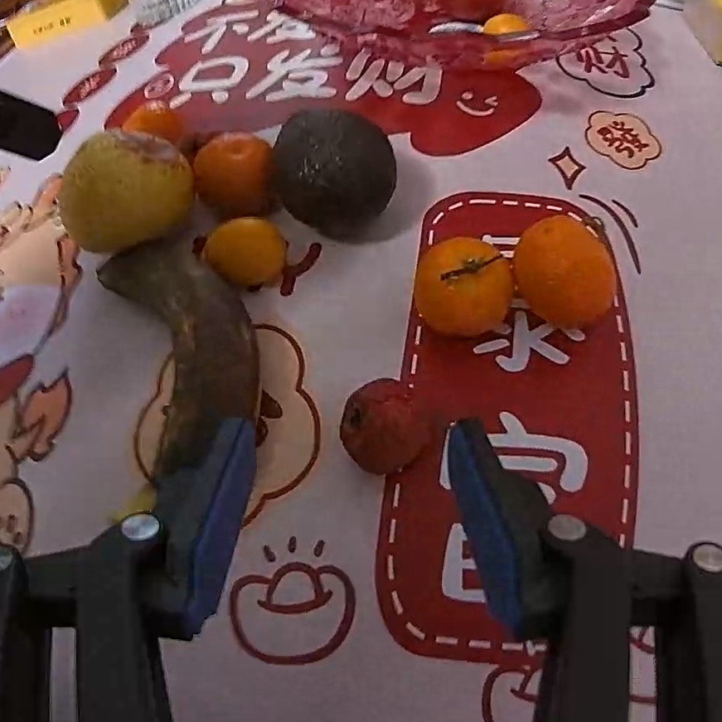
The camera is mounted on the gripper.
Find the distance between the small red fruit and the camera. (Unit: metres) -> about 0.161 m
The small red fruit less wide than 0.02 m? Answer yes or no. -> no
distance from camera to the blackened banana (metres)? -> about 0.184 m
